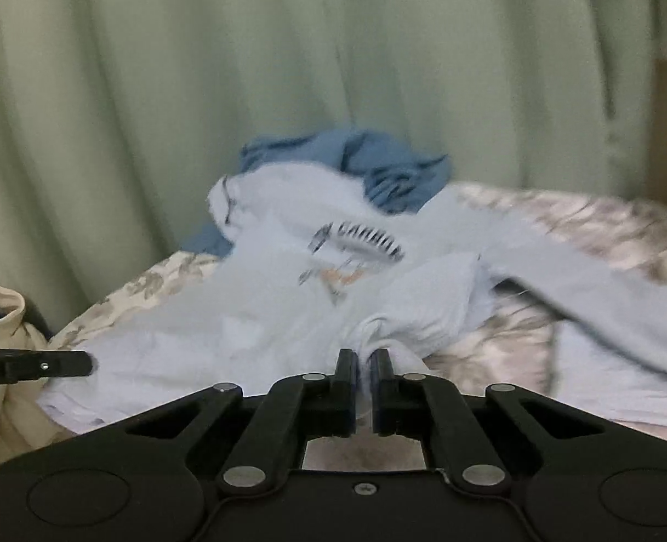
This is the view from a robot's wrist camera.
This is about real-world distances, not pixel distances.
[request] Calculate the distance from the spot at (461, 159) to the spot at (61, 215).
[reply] 61.6 cm
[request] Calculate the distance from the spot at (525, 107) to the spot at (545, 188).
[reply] 11.6 cm
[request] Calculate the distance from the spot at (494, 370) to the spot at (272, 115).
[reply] 61.7 cm
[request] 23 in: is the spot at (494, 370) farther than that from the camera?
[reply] nope
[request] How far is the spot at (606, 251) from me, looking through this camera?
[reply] 35.1 cm
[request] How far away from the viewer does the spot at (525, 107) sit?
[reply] 46.5 cm
